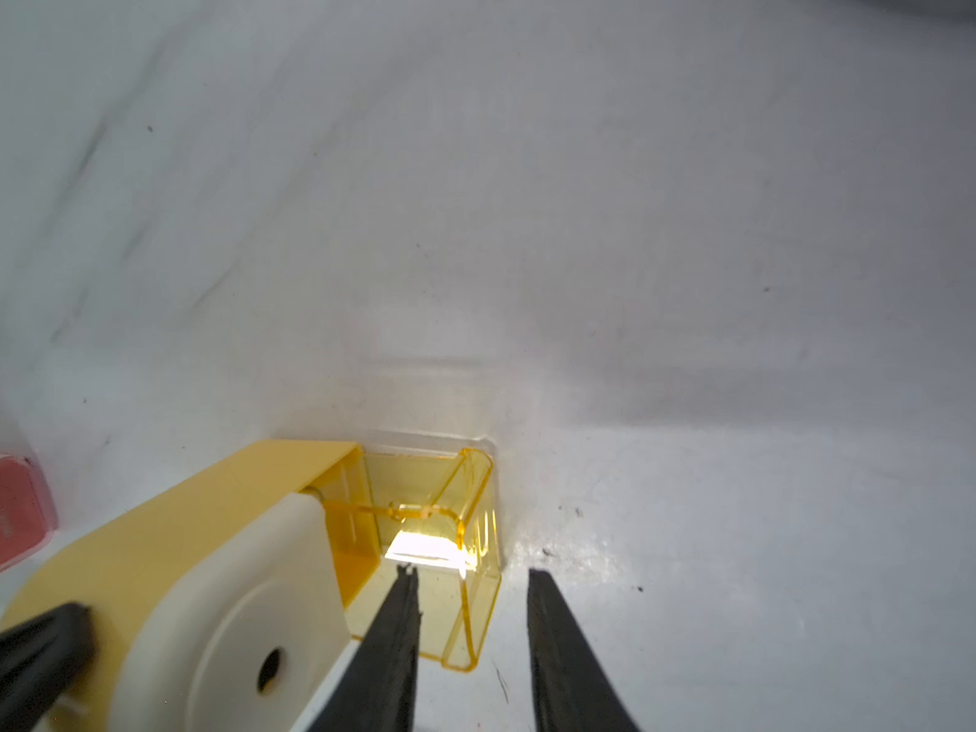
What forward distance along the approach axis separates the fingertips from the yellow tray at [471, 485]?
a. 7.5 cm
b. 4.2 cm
b.
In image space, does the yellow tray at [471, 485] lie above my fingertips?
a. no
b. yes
b.
